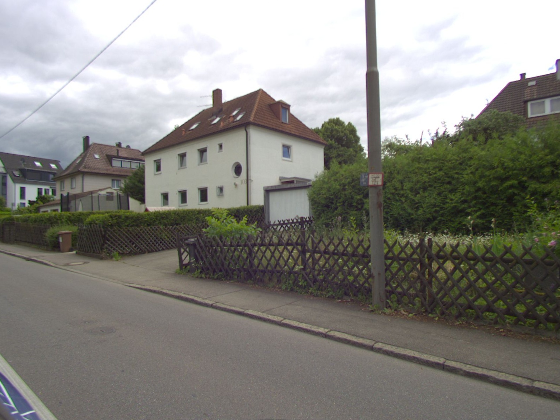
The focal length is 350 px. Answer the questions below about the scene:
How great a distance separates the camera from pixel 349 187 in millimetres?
10260

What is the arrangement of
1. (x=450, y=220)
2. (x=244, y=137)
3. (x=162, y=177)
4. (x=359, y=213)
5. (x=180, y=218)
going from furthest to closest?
(x=162, y=177) → (x=244, y=137) → (x=180, y=218) → (x=359, y=213) → (x=450, y=220)

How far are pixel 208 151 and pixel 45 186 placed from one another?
196 feet

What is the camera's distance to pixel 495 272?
5.38m

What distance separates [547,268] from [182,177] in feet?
81.7

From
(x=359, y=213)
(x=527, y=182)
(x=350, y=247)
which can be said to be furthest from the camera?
(x=359, y=213)

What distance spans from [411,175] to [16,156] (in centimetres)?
8235

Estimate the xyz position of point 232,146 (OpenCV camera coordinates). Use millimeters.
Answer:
(-3145, -4123, 23135)

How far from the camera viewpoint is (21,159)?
69.3 metres

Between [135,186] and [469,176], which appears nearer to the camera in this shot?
[469,176]

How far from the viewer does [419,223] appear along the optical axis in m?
8.97

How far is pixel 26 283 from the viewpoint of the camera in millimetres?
8390

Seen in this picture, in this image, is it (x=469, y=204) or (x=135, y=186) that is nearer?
(x=469, y=204)

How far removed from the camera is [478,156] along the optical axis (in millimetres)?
8441

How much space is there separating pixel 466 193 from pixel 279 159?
1667 cm

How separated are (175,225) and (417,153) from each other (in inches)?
398

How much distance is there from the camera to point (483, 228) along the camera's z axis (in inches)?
326

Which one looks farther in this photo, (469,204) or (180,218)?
(180,218)

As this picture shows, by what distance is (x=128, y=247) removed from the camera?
42.9ft

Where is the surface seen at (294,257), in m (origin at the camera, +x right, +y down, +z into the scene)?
(0.28, 0.88, 6.66)

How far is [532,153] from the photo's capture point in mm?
8029

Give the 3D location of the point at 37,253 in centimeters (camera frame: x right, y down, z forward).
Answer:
(-1066, 186, 1527)

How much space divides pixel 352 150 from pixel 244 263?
43216 mm
